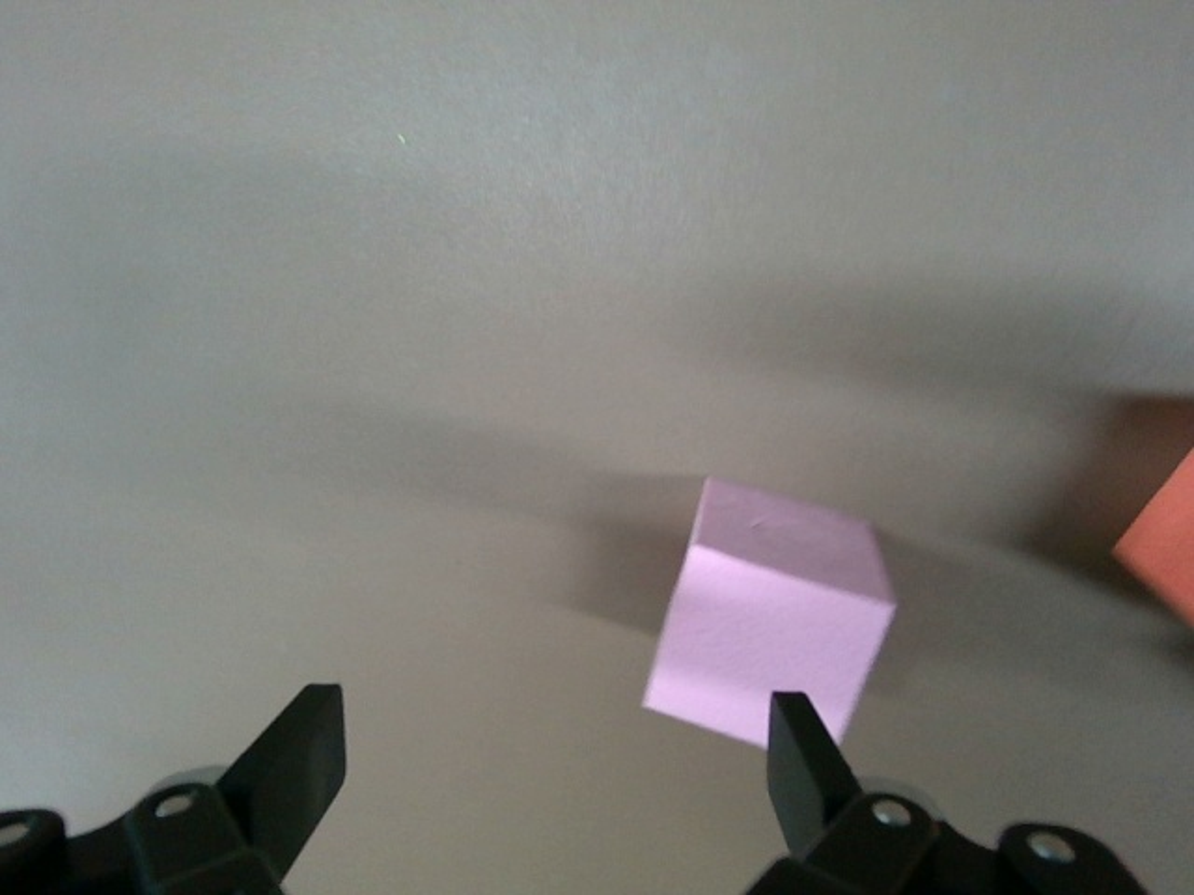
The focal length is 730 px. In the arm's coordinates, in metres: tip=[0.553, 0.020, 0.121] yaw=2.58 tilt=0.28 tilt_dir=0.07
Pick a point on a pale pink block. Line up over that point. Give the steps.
Pale pink block: at (780, 601)
Where the gripper would land: (648, 535)
Gap right in the picture ≈ 0.049 m
Gap up in the picture ≈ 0.006 m (measured in the arm's xy plane; from this camera angle, the point appears below the landing spot)
Picture right, in the arm's axes = (cos(yaw), sin(yaw)) = (cos(2.58), sin(2.58)) = (-0.846, 0.533)
Picture up, in the arm's axes = (-sin(yaw), cos(yaw)) = (-0.533, -0.846)
Move = gap right × picture right + gap up × picture up = 0.049 × (-0.846, 0.533) + 0.006 × (-0.533, -0.846) = (-0.045, 0.021) m
Goal = tip + move = (0.553, 0.020) + (-0.045, 0.021) = (0.508, 0.041) m
Distance to move = √((-0.045)² + 0.021²) = 0.050 m
Already lined up (within 0.02 m)? 0.050 ≥ 0.02, so no
